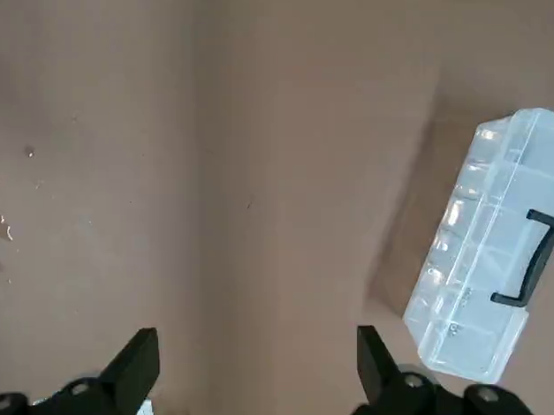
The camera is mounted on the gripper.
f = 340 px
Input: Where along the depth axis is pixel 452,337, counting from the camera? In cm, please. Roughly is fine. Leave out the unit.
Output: 48
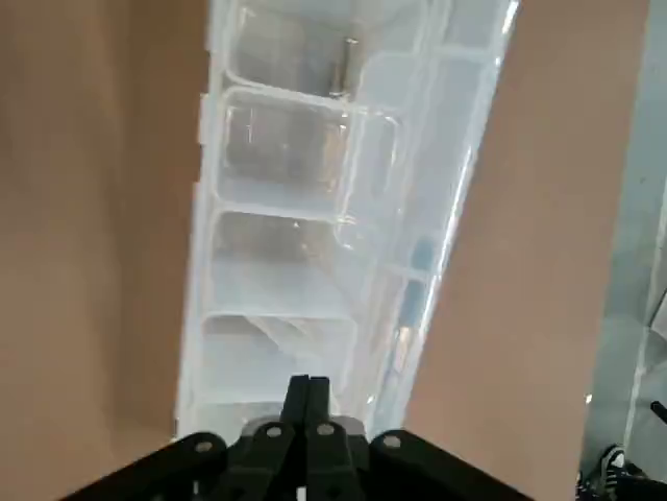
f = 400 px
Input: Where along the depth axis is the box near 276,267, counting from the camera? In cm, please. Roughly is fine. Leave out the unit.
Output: 29
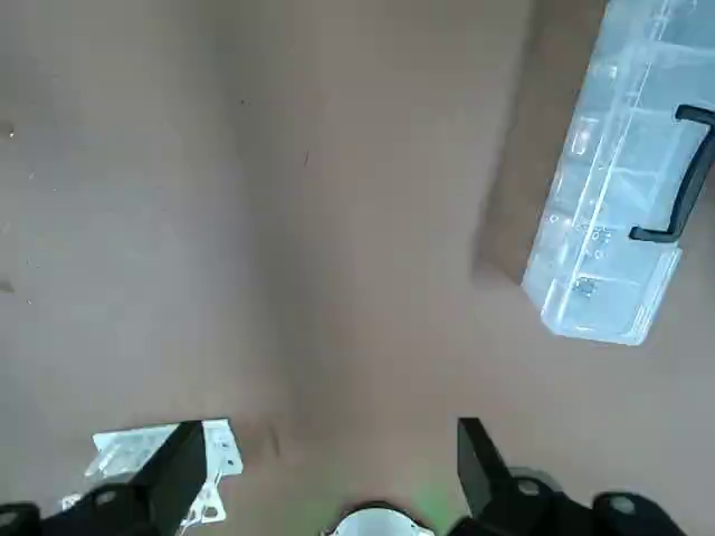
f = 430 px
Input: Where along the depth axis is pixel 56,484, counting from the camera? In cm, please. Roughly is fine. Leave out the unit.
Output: 71
